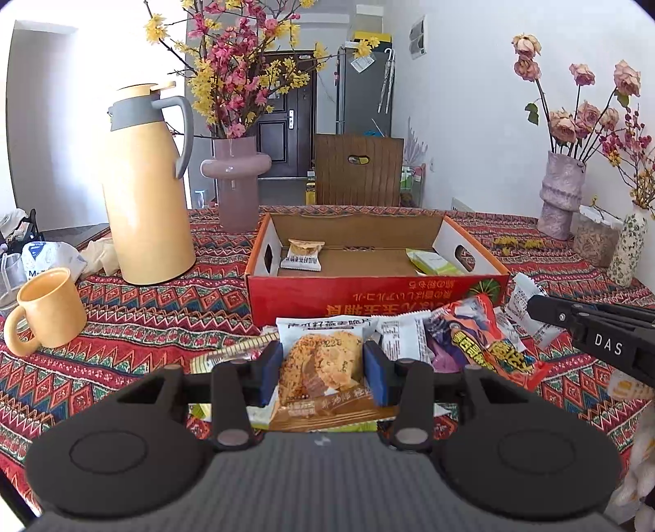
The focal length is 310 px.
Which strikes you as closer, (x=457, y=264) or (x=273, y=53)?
(x=457, y=264)

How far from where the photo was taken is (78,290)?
401 millimetres

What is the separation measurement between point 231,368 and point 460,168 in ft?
5.793

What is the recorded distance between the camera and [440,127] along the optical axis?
68.30 inches

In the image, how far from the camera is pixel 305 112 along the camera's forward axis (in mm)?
4353

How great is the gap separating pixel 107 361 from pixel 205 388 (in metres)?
0.287

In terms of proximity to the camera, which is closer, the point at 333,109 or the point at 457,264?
the point at 457,264

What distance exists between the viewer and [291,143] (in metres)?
4.535

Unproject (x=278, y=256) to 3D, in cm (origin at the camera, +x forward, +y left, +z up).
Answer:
(49.2, 7.3, 2.6)

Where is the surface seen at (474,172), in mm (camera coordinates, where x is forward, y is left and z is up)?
(1387, -782, 521)

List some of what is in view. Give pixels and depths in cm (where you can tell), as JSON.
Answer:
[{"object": "jar", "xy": [596, 241]}, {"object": "yellow mug", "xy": [49, 311]}, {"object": "clear-fronted cracker packet", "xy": [321, 362]}, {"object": "red cardboard box", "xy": [376, 296], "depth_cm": 33.7}, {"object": "yellow thermos jug", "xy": [146, 192], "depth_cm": 37.4}, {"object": "pink vase", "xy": [236, 184], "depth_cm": 58.2}]

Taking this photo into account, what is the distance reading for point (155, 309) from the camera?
1.219ft

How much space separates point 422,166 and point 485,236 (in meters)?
1.628

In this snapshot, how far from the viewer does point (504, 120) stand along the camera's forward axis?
1057 mm

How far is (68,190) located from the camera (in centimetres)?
237.8

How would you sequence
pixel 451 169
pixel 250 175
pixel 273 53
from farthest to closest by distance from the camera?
pixel 273 53 → pixel 451 169 → pixel 250 175

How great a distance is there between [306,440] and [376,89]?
3.310 m

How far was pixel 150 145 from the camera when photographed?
0.357 metres
